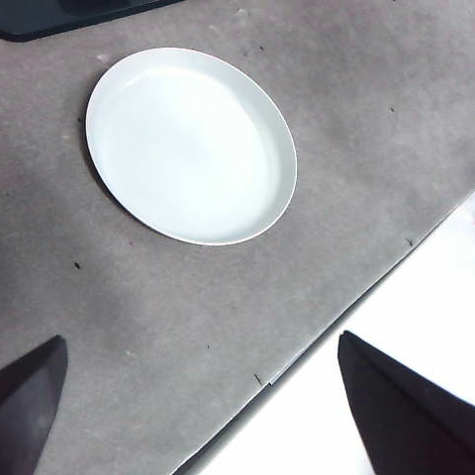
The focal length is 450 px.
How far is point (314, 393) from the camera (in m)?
0.354
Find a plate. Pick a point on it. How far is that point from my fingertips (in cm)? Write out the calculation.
Where the fingertips would meet: at (208, 346), depth ≈ 12.3 cm
Plate: at (191, 143), depth ≈ 39.3 cm
Forward = object depth - fingertip depth = 39.3 - 12.3 = 27.0 cm
Right of the fingertips ≈ -1.2 cm
Down from the fingertips ≈ -11.2 cm
Total distance = sqrt(forward^2 + right^2 + down^2) = sqrt(27.0^2 + (-1.2)^2 + (-11.2)^2) = 29.3 cm
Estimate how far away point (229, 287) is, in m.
0.361
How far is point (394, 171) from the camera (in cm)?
47.8
